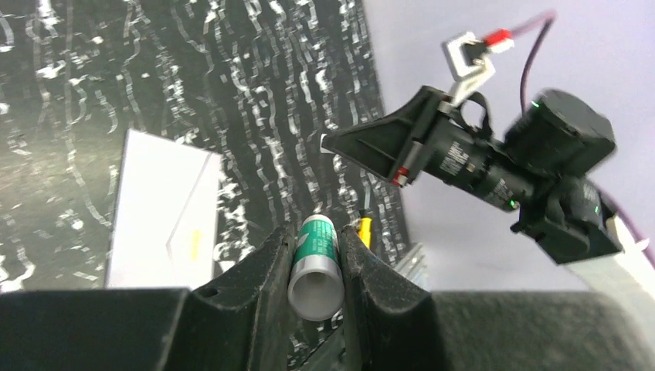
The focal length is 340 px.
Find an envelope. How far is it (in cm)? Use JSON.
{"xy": [164, 224], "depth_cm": 34.5}
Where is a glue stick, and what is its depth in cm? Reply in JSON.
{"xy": [314, 291], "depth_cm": 11.4}
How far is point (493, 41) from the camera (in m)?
0.287
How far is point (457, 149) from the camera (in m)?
0.318
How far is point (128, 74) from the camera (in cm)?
33.1
